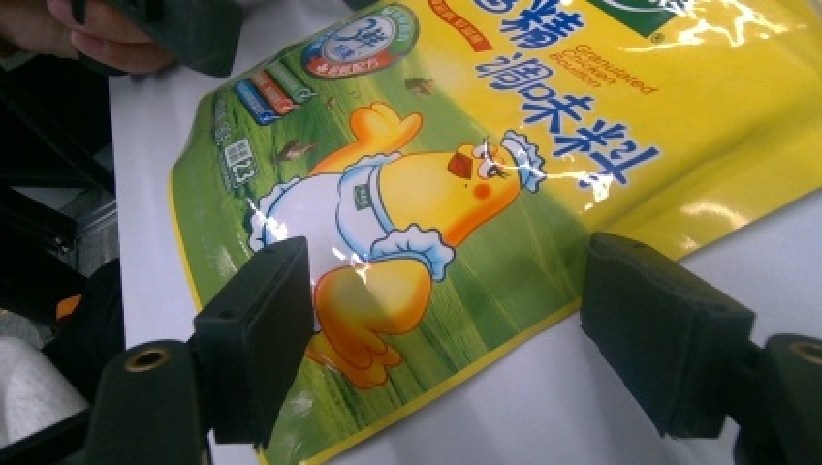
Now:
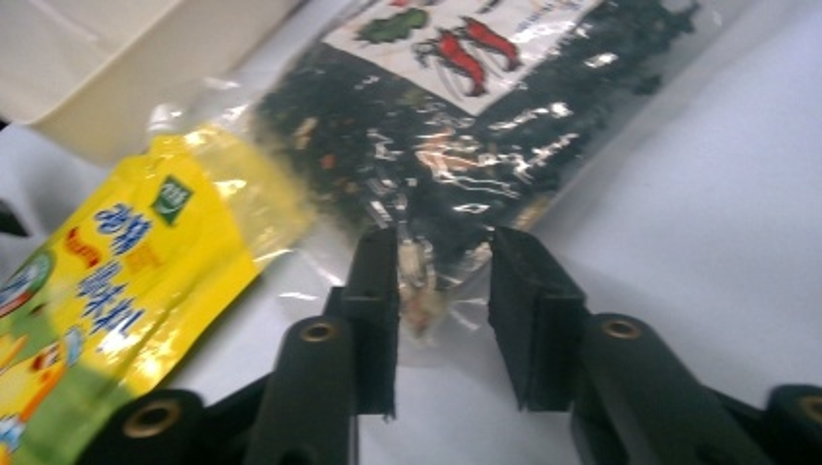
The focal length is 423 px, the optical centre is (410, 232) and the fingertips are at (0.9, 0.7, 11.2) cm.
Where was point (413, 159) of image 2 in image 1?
out of view
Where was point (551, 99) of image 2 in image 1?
out of view
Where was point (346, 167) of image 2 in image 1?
out of view
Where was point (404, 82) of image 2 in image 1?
out of view
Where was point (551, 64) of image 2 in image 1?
out of view
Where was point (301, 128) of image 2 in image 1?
out of view
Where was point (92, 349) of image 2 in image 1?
[566, 178]
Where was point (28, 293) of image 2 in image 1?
[387, 55]
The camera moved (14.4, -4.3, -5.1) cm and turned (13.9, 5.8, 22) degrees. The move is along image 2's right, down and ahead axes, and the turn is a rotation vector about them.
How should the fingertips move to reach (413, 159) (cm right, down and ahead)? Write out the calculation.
In image 1: out of view, so can't triangulate
Depth ≈ 14.0 cm
Right of the camera = (x - centre x) · depth / focal length = (413 - 410) · 14.0 / 423 = 0.1 cm
Down from the camera = (y - centre y) · depth / focal length = (159 - 232) · 14.0 / 423 = -2.4 cm
Offset = (right, down, depth) - fingertips = (0.1, -2.4, 14.0) - (0.9, 0.7, 11.2) = (-0.8, -3.1, 2.8) cm
Is that point where the fingertips would close? no
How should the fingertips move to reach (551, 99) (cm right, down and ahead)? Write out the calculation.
In image 1: out of view, so can't triangulate
Depth ≈ 13.5 cm
Right of the camera = (x - centre x) · depth / focal length = (551 - 410) · 13.5 / 423 = 4.5 cm
Down from the camera = (y - centre y) · depth / focal length = (99 - 232) · 13.5 / 423 = -4.2 cm
Offset = (right, down, depth) - fingertips = (4.5, -4.2, 13.5) - (0.9, 0.7, 11.2) = (3.6, -4.9, 2.3) cm
Is that point where the fingertips would close? no
